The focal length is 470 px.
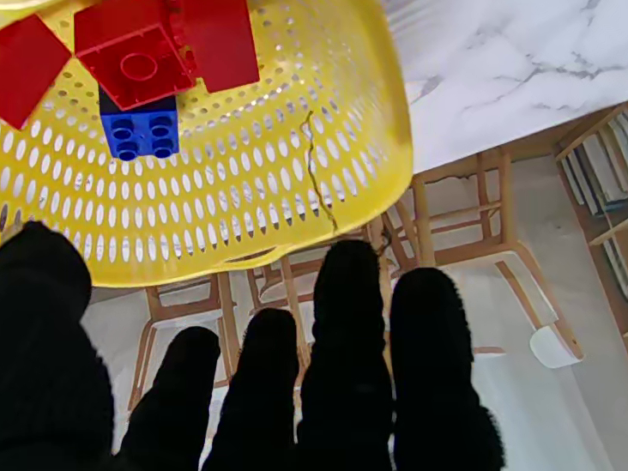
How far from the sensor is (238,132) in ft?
0.758

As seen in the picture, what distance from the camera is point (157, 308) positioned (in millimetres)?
696

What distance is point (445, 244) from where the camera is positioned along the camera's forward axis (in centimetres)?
66.1

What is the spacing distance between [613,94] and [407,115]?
0.212 meters

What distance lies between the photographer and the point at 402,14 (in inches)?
8.01

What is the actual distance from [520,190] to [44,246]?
2.267 feet

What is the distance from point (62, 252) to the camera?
75 millimetres

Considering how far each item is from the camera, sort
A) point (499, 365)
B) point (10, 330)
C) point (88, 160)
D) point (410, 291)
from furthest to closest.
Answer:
1. point (499, 365)
2. point (88, 160)
3. point (410, 291)
4. point (10, 330)

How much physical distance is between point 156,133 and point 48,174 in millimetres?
53

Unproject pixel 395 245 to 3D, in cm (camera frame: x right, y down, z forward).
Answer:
(10.6, 1.5, 66.0)

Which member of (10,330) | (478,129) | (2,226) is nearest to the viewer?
(10,330)

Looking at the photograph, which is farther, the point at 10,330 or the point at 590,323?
the point at 590,323

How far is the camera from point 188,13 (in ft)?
0.452

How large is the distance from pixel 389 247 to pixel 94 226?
48.7 cm

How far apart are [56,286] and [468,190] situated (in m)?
0.656

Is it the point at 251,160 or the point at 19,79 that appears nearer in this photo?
the point at 19,79

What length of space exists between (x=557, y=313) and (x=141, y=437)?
620 mm

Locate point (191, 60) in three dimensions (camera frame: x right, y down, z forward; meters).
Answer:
(-0.043, -0.060, 0.159)

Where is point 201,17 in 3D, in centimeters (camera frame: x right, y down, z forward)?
(-3.5, -6.6, 14.1)

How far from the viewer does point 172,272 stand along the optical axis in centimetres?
22.9

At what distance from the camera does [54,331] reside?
6.2 cm

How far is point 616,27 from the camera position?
0.246m

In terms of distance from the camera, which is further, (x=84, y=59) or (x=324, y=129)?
(x=324, y=129)
